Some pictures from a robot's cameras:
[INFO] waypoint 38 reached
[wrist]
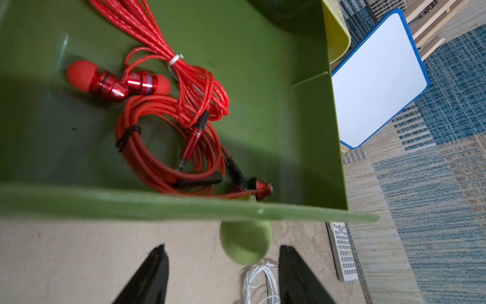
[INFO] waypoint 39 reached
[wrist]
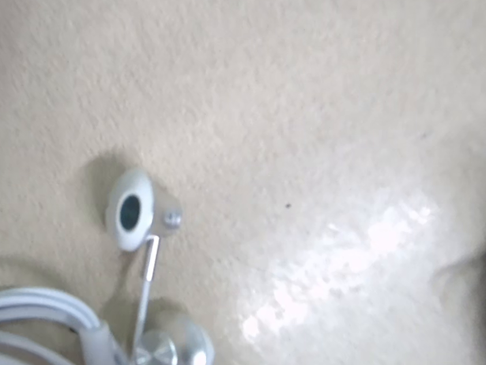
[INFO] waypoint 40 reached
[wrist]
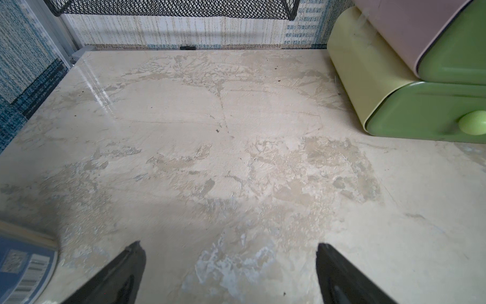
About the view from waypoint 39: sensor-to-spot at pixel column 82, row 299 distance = 75 mm.
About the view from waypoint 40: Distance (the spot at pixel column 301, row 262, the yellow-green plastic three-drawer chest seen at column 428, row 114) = 199 mm.
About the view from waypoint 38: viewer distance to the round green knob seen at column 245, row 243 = 98 mm.
